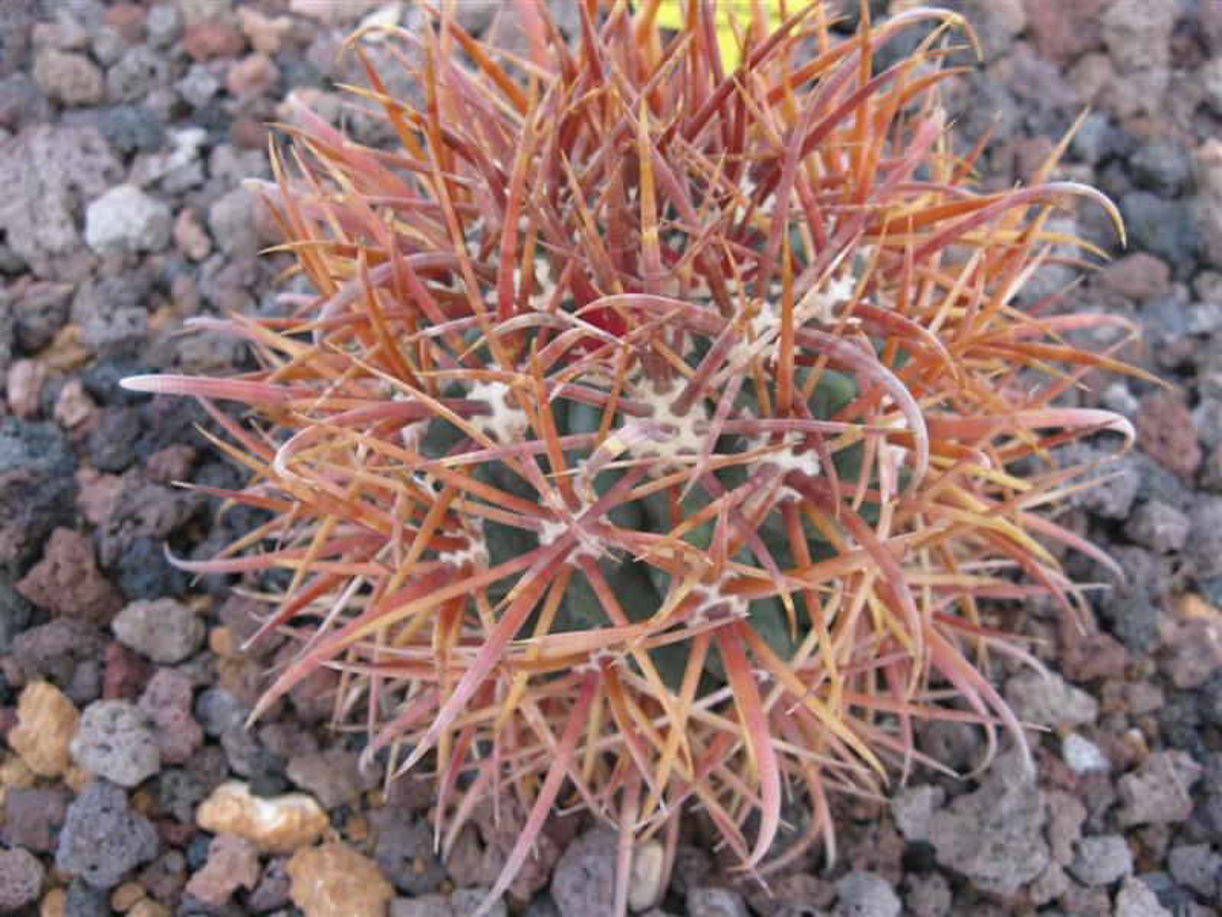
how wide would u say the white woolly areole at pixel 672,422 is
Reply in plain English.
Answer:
Around 1 centimetre across.
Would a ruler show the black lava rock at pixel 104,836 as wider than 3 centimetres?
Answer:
No.
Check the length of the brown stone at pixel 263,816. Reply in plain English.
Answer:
around 2 centimetres
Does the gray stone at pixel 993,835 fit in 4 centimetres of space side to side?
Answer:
Yes.
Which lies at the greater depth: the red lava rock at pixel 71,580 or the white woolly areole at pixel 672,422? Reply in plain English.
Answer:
Probably the red lava rock.
